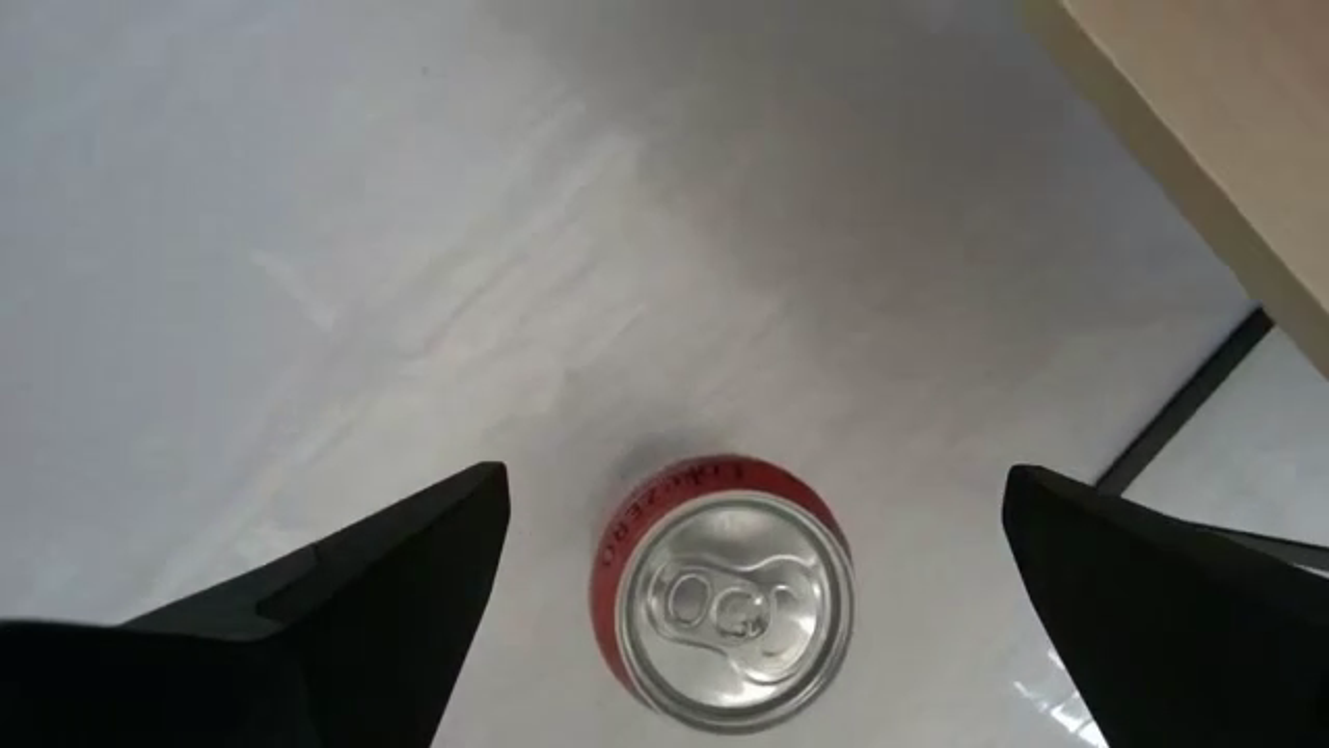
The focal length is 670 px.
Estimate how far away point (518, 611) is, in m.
0.260
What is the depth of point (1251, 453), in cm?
30.0
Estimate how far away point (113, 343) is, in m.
0.244
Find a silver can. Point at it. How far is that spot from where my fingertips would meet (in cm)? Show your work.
Where the fingertips would meet: pixel (732, 499), depth ≈ 11.0 cm
Silver can: pixel (721, 574), depth ≈ 14.8 cm
Ahead = object depth - fingertip depth = 14.8 - 11.0 = 3.8 cm
Right of the fingertips ≈ 0.1 cm
Down from the fingertips ≈ 2.3 cm
Straight-line distance = √(ahead² + right² + down²) = √(3.8² + 0.1² + 2.3²) = 4.4 cm
